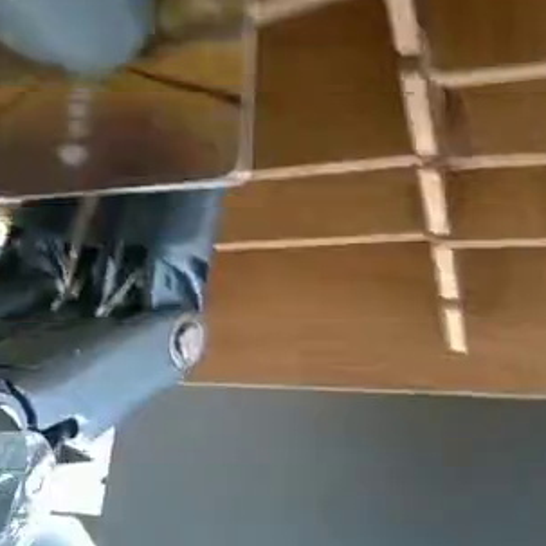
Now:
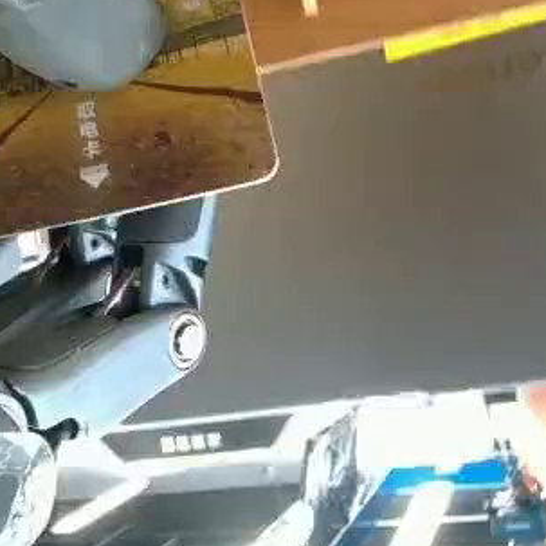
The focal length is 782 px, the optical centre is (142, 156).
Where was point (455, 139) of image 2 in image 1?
[506, 444]
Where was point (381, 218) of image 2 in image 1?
[408, 512]
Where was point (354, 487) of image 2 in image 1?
out of view
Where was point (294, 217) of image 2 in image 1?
[315, 480]
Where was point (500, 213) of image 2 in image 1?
out of view
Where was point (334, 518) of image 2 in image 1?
out of view
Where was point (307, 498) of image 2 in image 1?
out of view
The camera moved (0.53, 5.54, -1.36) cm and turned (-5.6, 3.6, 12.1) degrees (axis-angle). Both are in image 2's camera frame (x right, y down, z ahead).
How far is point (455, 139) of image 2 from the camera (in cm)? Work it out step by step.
In image 1: (506, 444)
Lens distortion: small
Corrected for the turn = (506, 444) rotated by (5.6, -3.6, -12.1) degrees = (481, 281)
Disparity in y = 281 − 139 = 142 px
Pixels from centre = 281 − 156 = 125 px
Depth = (focal length × move down − pixels from centre × move ahead) ÷ disparity = (782 × 5.54 − 125 × (-1.36)) ÷ 142 = (4332.28 − (-170)) ÷ 142 = 4502.28 ÷ 142 = 31.7 cm
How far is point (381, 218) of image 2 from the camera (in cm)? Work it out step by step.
In image 1: (408, 512)
Lens distortion: small
Corrected for the turn = (408, 512) rotated by (5.6, -3.6, -12.1) degrees = (403, 363)
Disparity in y = 363 − 218 = 145 px
Pixels from centre = 363 − 156 = 207 px
Depth = (focal length × move down − pixels from centre × move ahead) ÷ disparity = (782 × 5.54 − 207 × (-1.36)) ÷ 145 = (4332.28 − (-281.52)) ÷ 145 = 4613.8 ÷ 145 = 31.8 cm
